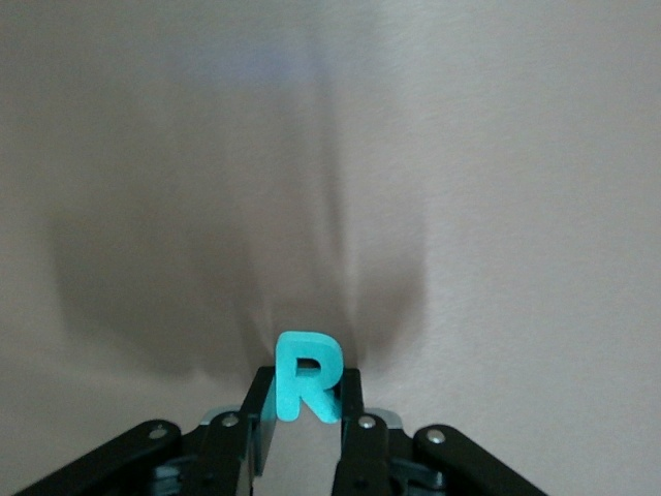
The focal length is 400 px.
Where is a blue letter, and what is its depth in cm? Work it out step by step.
Location: (296, 382)
Opposite edges: (307, 404), (311, 332)
Apparent size = sqrt((311 - 307)^2 + (404 - 332)^2) = 72 px
Actual size: about 2.6 cm
Depth = focal length * actual size / apparent size = 400 * 2.6 / 72 = 14.4 cm
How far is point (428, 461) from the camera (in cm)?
10.4
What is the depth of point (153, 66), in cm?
13.4
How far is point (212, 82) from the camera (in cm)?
13.5
